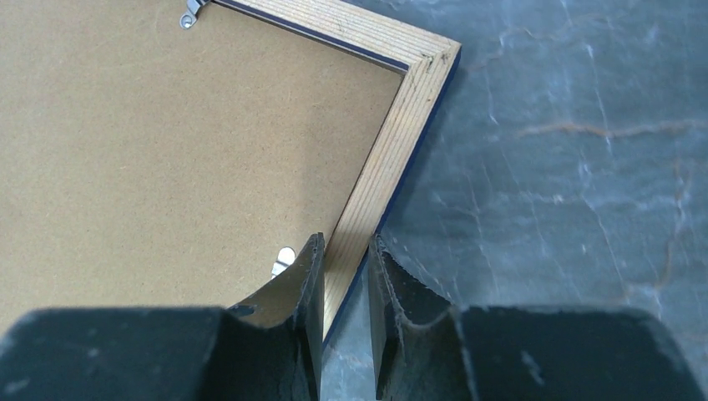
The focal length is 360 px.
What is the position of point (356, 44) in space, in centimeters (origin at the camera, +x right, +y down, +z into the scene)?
(0.2, -6.7, 15.3)

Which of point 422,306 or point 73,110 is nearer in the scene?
point 422,306

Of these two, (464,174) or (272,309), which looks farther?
(464,174)

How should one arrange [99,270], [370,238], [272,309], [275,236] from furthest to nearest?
[99,270] > [275,236] > [370,238] > [272,309]

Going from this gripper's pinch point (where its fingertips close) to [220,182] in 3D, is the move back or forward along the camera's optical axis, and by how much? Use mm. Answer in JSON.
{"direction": "forward", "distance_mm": 27}

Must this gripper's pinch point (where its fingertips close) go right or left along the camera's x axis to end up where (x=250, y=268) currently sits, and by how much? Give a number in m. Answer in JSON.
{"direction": "left", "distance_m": 0.047}

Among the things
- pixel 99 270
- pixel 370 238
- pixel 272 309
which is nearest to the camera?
pixel 272 309

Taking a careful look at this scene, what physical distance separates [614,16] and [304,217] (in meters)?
0.150

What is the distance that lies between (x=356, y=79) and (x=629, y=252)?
13.1cm

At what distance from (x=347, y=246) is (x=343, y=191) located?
0.97 inches

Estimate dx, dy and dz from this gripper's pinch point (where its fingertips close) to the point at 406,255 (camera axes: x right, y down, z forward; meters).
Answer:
(0.026, 0.007, 0.011)

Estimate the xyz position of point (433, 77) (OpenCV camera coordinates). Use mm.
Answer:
(33, -51, 147)

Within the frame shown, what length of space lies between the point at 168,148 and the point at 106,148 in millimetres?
39

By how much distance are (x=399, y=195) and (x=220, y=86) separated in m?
0.101

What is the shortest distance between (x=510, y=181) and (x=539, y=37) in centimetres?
6.0

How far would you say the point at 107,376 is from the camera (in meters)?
0.030

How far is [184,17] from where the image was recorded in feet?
0.585

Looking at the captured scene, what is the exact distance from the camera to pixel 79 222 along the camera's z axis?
197 millimetres

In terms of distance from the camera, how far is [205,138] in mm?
177

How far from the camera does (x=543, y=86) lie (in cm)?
14.5

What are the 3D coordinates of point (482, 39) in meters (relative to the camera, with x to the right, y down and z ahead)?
(0.055, -0.068, 0.151)

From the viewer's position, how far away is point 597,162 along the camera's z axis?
0.463 ft

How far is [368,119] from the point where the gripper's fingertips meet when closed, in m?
0.055

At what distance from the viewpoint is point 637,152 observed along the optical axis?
138 millimetres

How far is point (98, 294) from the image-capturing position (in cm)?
19.4

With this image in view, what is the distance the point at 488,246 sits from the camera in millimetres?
152

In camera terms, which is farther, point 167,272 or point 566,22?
point 167,272
